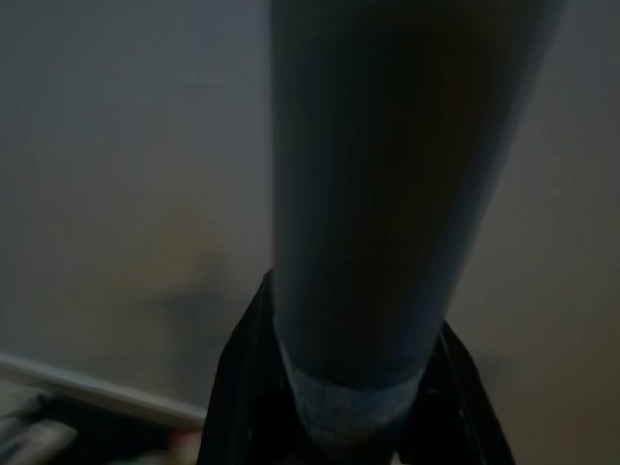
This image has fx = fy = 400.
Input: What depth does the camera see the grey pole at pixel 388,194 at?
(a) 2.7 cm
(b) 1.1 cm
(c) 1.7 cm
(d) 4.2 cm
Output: (d) 4.2 cm
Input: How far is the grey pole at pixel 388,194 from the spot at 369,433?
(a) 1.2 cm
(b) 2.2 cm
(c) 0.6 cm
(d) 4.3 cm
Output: (d) 4.3 cm
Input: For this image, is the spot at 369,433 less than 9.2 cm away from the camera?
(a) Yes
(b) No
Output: (a) Yes
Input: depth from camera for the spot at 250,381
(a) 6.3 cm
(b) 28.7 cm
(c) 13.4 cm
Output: (a) 6.3 cm
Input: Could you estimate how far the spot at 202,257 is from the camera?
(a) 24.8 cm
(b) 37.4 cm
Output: (b) 37.4 cm
